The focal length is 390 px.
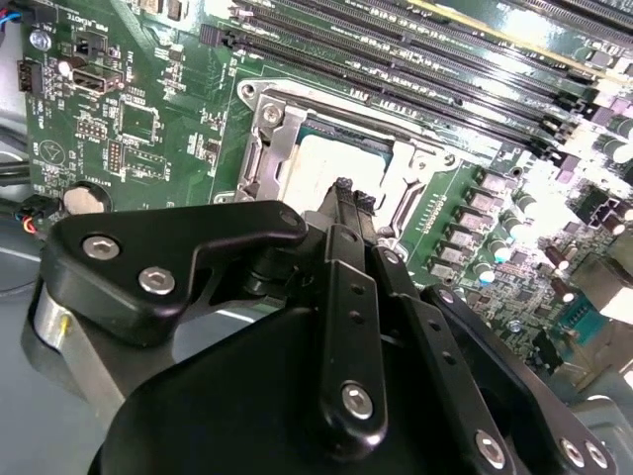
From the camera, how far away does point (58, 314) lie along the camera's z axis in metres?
0.071

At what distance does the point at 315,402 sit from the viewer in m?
0.061

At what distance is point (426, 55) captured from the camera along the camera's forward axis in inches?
6.07

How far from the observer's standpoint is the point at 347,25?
0.150m

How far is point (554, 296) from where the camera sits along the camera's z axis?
21.4 centimetres

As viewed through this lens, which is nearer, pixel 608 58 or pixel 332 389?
pixel 332 389

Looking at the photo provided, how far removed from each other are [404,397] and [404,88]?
127mm

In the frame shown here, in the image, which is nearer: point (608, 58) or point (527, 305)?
point (608, 58)

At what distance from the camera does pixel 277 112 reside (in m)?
0.165

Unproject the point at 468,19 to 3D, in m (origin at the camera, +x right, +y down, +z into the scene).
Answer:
(0.058, -0.082, 0.147)

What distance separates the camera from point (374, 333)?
0.079m

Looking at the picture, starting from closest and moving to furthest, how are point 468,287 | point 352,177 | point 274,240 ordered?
point 274,240, point 352,177, point 468,287

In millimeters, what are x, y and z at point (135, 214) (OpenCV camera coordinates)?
(-39, -5, 84)

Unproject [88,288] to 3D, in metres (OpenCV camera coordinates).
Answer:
(-0.039, 0.009, 0.066)

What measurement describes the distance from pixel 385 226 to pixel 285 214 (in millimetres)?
88

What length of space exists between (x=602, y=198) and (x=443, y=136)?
7.8 cm

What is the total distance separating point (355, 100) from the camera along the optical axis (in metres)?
0.165

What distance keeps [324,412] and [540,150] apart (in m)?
0.152

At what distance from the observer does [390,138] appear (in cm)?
17.1

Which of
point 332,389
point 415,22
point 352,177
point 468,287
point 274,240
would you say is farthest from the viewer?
point 468,287

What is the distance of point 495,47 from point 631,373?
16.5 centimetres

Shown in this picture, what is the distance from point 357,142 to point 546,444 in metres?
0.128

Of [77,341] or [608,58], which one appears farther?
[608,58]
